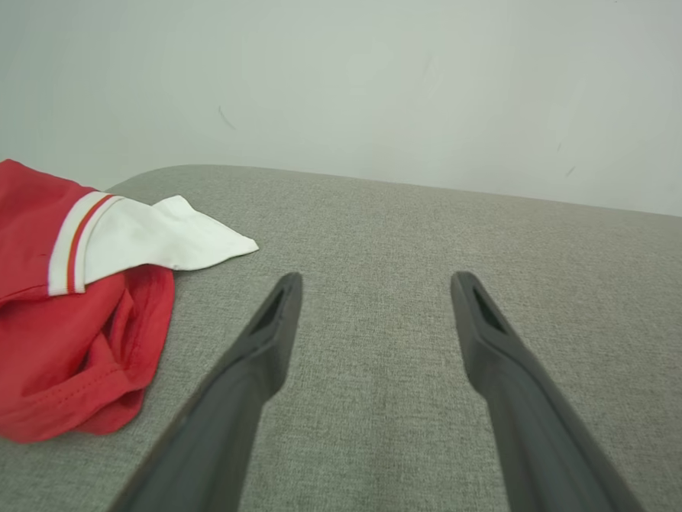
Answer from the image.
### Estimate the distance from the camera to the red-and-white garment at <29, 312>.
20.7 cm

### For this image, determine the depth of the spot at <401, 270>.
27.5 cm

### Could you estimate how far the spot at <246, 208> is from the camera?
35.5 cm

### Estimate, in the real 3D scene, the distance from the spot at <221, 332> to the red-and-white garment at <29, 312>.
10.0 cm

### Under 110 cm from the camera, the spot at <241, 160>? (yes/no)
yes

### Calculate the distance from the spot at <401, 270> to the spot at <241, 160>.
45.5 cm

